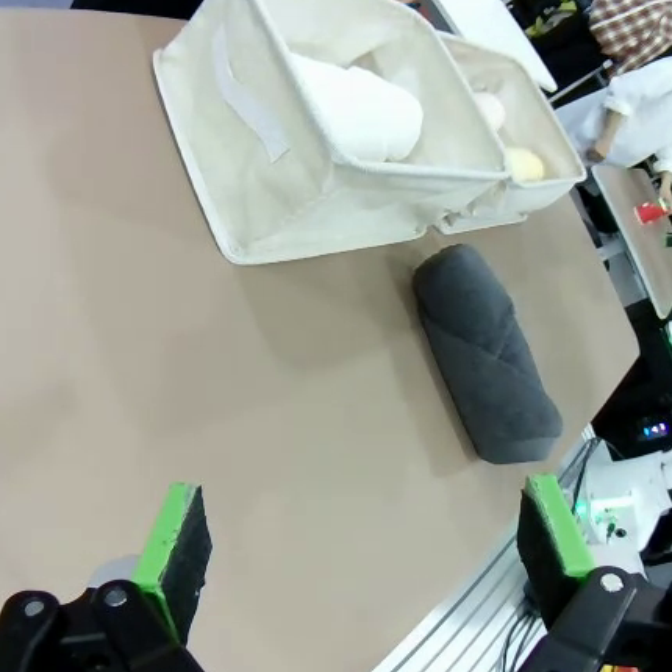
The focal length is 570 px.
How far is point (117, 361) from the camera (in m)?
0.336
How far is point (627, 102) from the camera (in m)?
1.798
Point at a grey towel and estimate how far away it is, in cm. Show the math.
Position in the image: (485, 352)
Edges: (439, 251), (528, 461)
Size in pixels = √((528 - 439)² + (461 - 251)²) = 228 px
True size ≈ 21.5 cm
Distance = focal length × true size / size in pixels = 570 × 21.5 / 228 = 53.8 cm
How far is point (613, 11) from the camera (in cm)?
265.6
